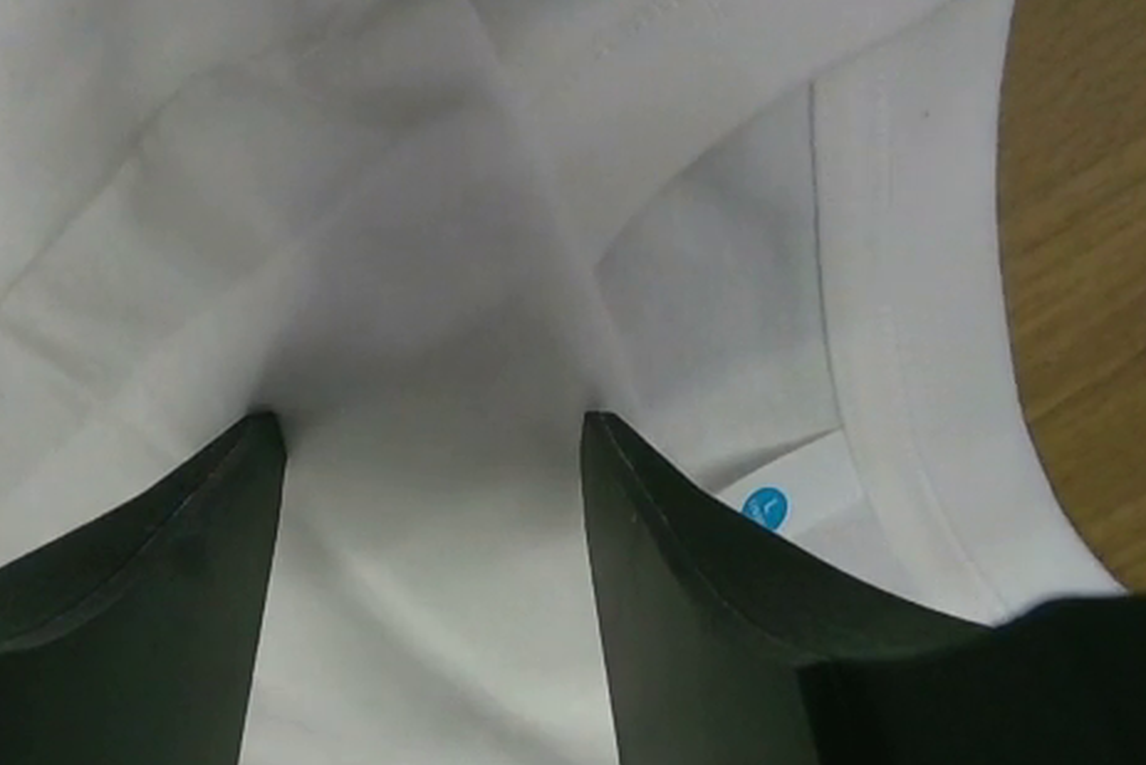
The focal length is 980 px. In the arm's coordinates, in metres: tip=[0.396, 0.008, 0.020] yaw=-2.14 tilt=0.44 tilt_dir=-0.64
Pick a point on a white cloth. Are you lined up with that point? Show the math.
White cloth: pixel (429, 82)
Where the gripper would land: (427, 421)
Gap right in the image ≈ 0.002 m
Gap up in the image ≈ 0.053 m
Image right, in the arm's axes = (cos(yaw), sin(yaw)) = (cos(-2.14), sin(-2.14)) = (-0.539, -0.842)
Image up, in the arm's axes = (-sin(yaw), cos(yaw)) = (0.842, -0.539)
Move = gap right * image right + gap up * image up = 0.002 * (-0.539, -0.842) + 0.053 * (0.842, -0.539) = (0.044, -0.030) m
Goal = tip + move = (0.396, 0.008) + (0.044, -0.030) = (0.440, -0.022) m
Distance to move = sqrt(0.044^2 + (-0.030)^2) = 0.053 m
Lined up (within 0.02 m)? 0.053 >= 0.02, so no
